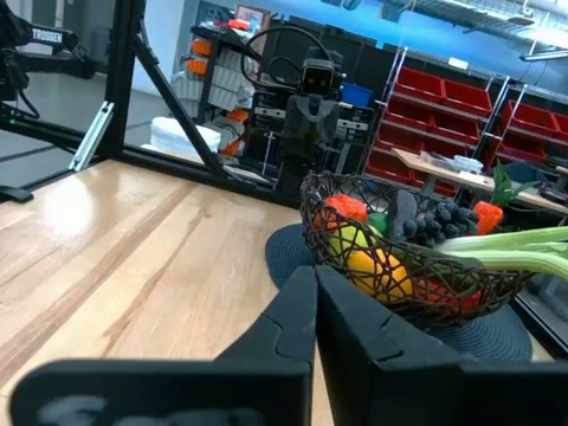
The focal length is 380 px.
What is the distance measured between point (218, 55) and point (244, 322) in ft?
7.745

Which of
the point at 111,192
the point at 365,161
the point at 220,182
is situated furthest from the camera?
the point at 365,161

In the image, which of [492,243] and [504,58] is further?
[504,58]

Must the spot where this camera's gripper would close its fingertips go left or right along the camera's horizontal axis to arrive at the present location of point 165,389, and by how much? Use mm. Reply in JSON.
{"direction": "left", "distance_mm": 19}

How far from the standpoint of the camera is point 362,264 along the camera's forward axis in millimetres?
415

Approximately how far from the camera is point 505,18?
13.889 ft

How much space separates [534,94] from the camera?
414.7cm

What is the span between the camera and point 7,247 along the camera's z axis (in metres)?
0.384

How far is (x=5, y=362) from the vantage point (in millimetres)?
261

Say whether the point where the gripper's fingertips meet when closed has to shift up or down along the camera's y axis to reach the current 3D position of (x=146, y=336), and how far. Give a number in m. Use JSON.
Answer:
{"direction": "down", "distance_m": 0.087}

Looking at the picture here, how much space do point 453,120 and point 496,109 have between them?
487 millimetres

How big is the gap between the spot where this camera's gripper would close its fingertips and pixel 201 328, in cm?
27.4

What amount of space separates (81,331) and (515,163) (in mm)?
3418

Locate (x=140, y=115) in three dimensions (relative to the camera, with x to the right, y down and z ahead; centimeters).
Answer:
(-142.7, -96.8, 374.7)

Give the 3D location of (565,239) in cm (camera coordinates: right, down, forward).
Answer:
(29.4, 2.8, 40.5)

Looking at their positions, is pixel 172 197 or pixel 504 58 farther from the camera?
pixel 504 58

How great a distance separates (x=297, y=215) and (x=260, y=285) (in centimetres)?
27.8

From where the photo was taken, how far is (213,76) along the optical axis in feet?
8.142

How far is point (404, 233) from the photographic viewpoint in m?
0.487

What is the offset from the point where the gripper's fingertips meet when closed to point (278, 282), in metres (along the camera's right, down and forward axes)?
(-0.015, 0.065, 0.357)

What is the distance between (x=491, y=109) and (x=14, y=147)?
13.235 feet

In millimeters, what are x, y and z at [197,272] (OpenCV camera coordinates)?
(-101, 69, 441)

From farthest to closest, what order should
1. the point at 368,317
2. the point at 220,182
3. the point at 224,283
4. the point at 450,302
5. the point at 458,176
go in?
1. the point at 458,176
2. the point at 220,182
3. the point at 224,283
4. the point at 450,302
5. the point at 368,317

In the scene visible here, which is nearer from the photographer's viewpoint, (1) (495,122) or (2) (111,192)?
(2) (111,192)

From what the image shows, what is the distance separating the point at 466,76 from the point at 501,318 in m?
4.024

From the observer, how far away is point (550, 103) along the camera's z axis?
4282 millimetres

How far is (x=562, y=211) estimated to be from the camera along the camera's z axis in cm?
243.0
